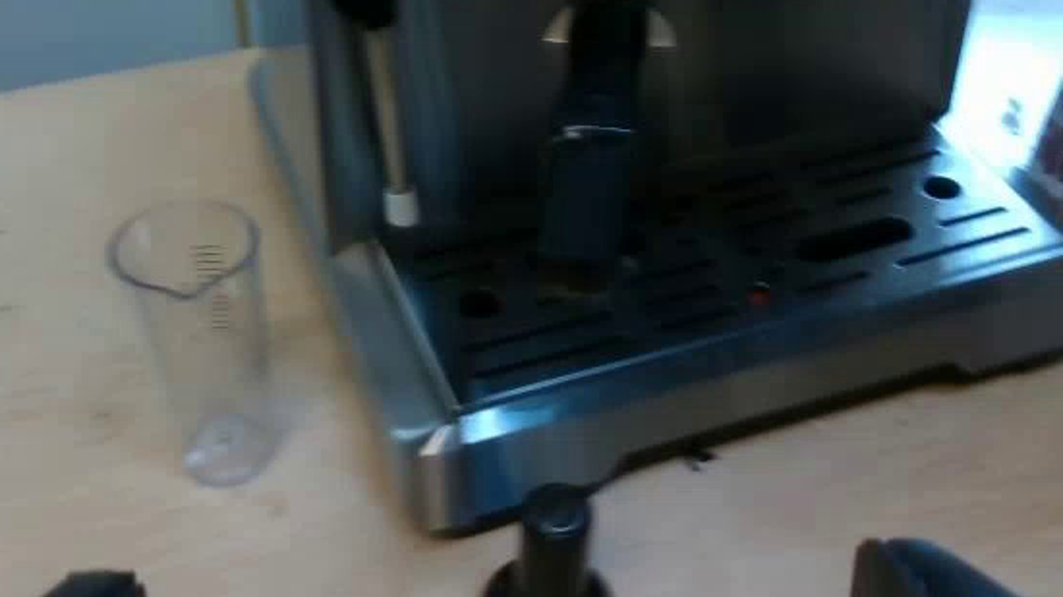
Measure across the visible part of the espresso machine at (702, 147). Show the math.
Actual size ≈ 31.8 cm
Edge pixels: (302, 225), (947, 101)
Apparent size = √((947 - 302)² + (225 - 101)²) = 657 px
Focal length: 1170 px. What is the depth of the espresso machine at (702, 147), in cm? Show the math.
Depth = focal length × actual size / apparent size = 1170 × 31.8 / 657 = 56.6 cm
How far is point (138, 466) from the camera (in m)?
0.49
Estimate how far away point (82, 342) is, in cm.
54.5
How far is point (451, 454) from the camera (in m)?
0.43
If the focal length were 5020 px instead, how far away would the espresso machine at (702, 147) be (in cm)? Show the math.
Depth = focal length × actual size / apparent size = 5020 × 31.8 / 657 = 243.0 cm
